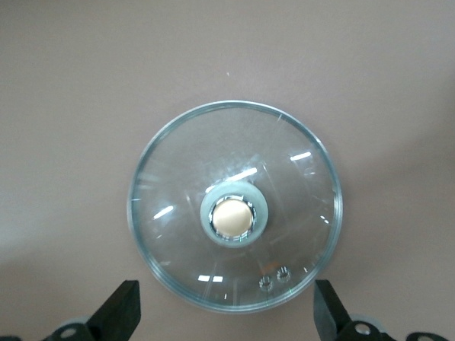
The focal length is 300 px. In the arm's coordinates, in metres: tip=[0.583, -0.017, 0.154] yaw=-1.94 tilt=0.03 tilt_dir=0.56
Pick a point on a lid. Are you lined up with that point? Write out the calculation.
Lid: at (234, 205)
Spot straight below the gripper: (239, 231)
Offset right in the image ≈ -0.003 m
Offset up in the image ≈ 0.025 m
Image right, in the arm's axes = (cos(yaw), sin(yaw)) = (cos(-1.94), sin(-1.94)) = (-0.361, -0.933)
Image up, in the arm's axes = (-sin(yaw), cos(yaw)) = (0.933, -0.361)
Move = offset right × image right + offset up × image up = -0.003 × (-0.361, -0.933) + 0.025 × (0.933, -0.361) = (0.024, -0.006) m
Goal = tip + move = (0.583, -0.017) + (0.024, -0.006) = (0.607, -0.023) m
Distance to move = √(0.024² + (-0.006)²) = 0.025 m
Lined up (within 0.02 m)? 0.025 ≥ 0.02, so no
